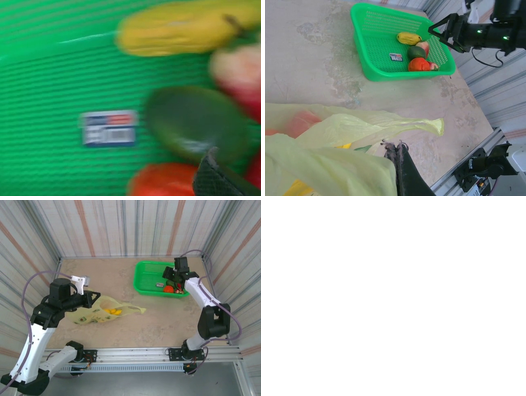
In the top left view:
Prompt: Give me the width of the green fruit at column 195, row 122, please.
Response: 72 millimeters.

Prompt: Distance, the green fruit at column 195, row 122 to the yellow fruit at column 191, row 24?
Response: 79 millimeters.

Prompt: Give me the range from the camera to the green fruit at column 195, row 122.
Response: 184 millimeters.

